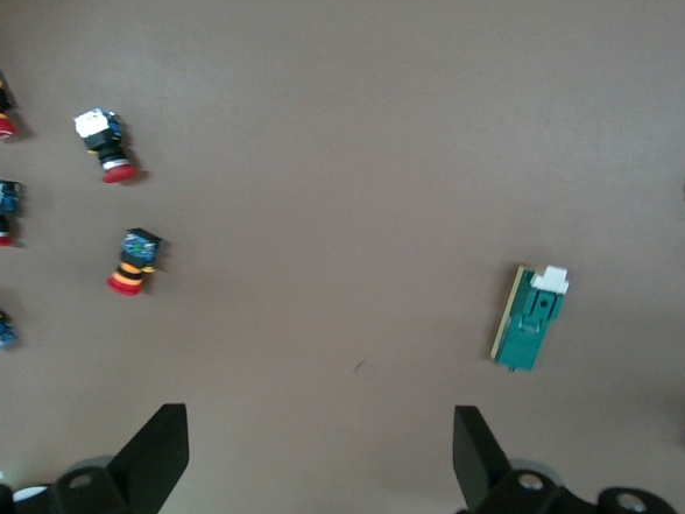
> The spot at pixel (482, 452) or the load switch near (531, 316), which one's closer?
The spot at pixel (482, 452).
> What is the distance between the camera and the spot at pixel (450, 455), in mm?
600 millimetres.
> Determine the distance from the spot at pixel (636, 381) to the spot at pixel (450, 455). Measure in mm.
260 millimetres.
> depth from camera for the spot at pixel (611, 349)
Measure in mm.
566 millimetres.
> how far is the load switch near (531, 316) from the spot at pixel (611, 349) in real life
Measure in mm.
146 millimetres.
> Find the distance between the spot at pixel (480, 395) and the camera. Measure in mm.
582 millimetres.
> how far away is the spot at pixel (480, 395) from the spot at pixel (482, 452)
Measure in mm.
502 millimetres.
